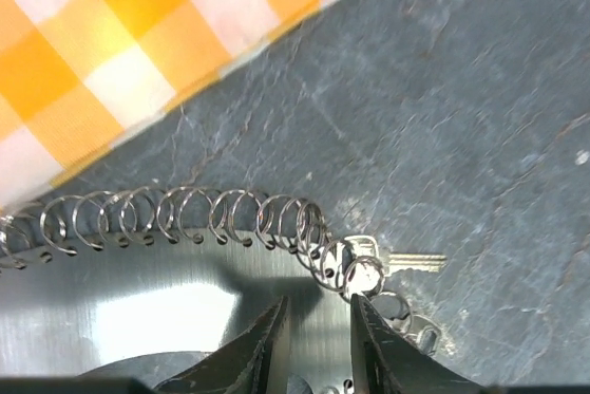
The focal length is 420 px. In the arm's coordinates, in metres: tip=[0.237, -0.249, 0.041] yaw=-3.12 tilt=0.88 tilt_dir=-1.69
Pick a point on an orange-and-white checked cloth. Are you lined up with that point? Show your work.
Orange-and-white checked cloth: at (80, 73)
Going straight down, the gripper lands at: (309, 297)
Error right in the image ≈ -0.086 m
Error up in the image ≈ 0.086 m
Image right, in the arm's axes = (cos(yaw), sin(yaw)) = (cos(-3.12), sin(-3.12)) = (-1.000, -0.022)
Image up, in the arm's axes = (-sin(yaw), cos(yaw)) = (0.022, -1.000)
Move = error right × image right + error up × image up = -0.086 × (-1.000, -0.022) + 0.086 × (0.022, -1.000) = (0.088, -0.084) m
Target = tip + move = (0.237, -0.249) + (0.088, -0.084) = (0.325, -0.333) m
Distance to move = √(0.088² + (-0.084)²) = 0.122 m
Lined up (within 0.02 m)? 0.122 ≥ 0.02, so no
